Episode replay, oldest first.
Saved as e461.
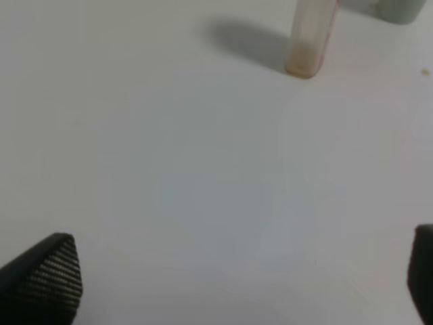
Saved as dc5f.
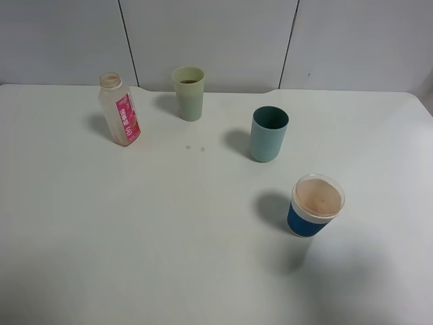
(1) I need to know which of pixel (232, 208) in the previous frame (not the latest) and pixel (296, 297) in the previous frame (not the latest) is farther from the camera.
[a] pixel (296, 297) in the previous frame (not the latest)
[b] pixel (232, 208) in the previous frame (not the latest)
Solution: b
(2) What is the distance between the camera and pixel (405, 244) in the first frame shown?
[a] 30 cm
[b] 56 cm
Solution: a
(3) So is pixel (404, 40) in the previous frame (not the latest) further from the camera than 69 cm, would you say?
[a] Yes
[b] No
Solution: b
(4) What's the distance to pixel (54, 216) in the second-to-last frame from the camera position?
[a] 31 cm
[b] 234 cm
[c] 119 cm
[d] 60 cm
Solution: a
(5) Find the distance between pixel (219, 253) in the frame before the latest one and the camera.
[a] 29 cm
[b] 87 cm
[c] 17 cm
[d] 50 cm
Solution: a
